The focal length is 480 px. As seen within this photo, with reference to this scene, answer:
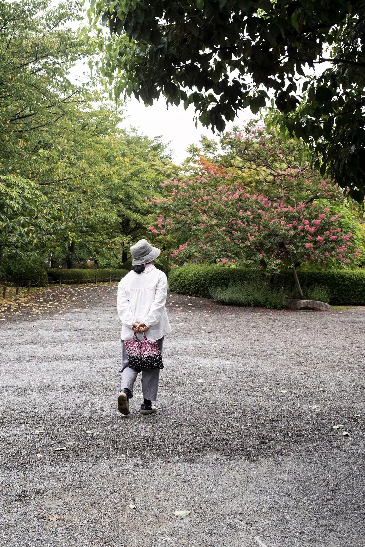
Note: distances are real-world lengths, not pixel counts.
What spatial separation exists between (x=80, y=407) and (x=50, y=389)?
0.90 meters

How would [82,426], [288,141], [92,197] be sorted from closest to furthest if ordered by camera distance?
[82,426] < [288,141] < [92,197]

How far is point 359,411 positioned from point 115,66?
4.49 meters

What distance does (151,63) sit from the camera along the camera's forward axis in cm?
397

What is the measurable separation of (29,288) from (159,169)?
51.3 feet

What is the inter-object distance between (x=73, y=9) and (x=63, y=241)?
9341 mm

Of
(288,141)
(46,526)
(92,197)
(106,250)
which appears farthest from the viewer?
(106,250)

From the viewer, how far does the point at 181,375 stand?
6.80 metres

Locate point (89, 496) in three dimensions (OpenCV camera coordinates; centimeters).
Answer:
(-63, 150, 321)

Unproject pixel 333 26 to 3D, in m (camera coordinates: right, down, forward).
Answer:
(1.61, -2.62, 5.07)

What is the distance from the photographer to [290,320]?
13.7 metres

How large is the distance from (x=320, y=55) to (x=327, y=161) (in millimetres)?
1014

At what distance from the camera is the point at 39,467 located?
368cm

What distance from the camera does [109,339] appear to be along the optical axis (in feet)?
32.7

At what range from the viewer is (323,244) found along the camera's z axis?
51.1 ft

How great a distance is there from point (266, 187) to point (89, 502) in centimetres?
1615

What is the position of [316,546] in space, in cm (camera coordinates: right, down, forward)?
(74, 151, 263)

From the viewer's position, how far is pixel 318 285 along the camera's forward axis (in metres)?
18.9

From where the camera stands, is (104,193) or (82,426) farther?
(104,193)

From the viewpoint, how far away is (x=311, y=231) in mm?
15312

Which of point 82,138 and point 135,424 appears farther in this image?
point 82,138

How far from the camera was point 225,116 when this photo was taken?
13.6 ft
